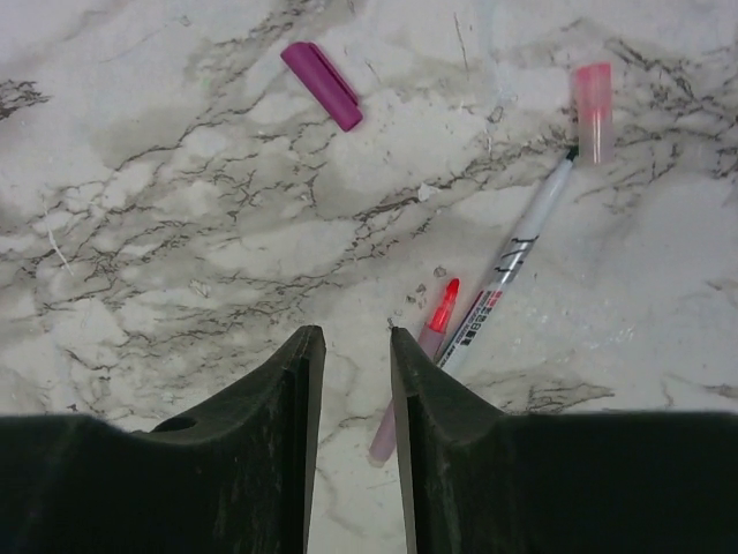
[request] Would turning the camera right swing it away from or toward the pale pink cap located at <594, 95>?
[reply] toward
[request] Imagine looking back at the camera from the far side of the scene. Would the magenta cap located at <321, 87> be on your right or left compared to the pale pink cap located at <594, 95>?
[reply] right
[request] Which direction, as seen by the camera, would carry the greyish pen located at <507, 271> toward the magenta cap located at <321, 87> rather than away from it: right or left?
[reply] left
